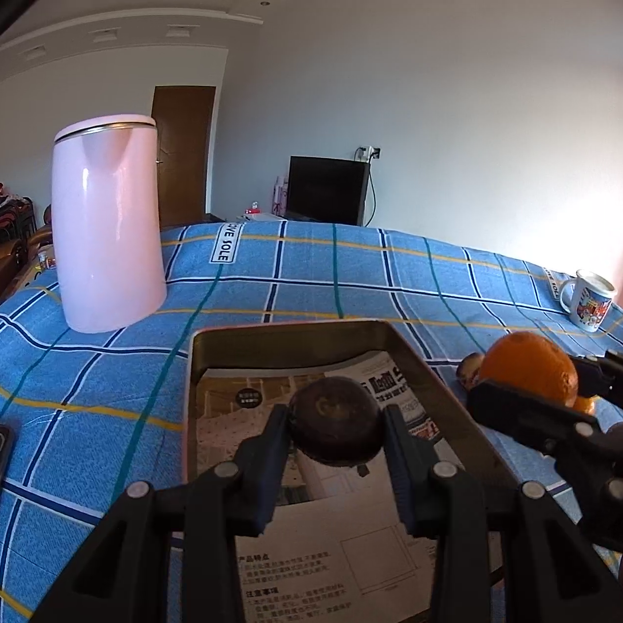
**Question:** I'd like the distance from the camera to the printed mug near [589, 303]. Use centimeters.
**Answer:** 40.9 centimetres

**Question:** I'm curious how wide the dark brown round fruit near [337, 427] is. Use centimeters.
**Answer:** 3.4 centimetres

